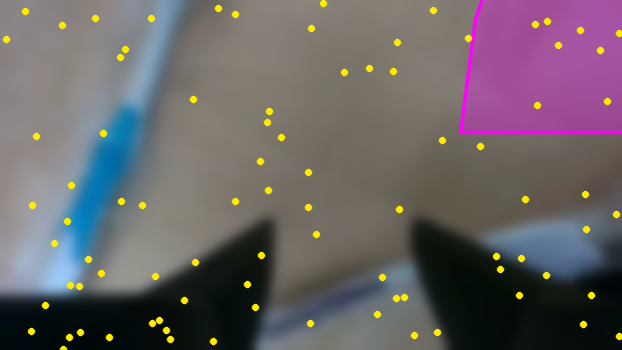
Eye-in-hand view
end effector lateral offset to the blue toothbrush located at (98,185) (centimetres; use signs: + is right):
-9
